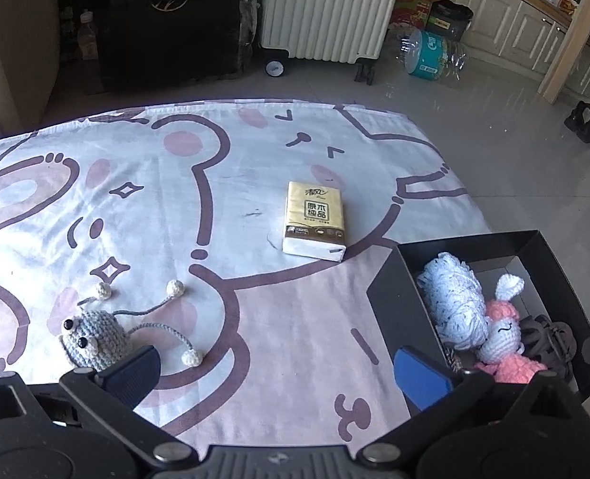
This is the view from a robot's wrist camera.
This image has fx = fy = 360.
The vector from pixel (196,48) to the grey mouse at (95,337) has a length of 76 cm.
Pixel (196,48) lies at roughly 74 cm from the camera.
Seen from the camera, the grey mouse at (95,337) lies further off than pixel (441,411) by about 12 cm.
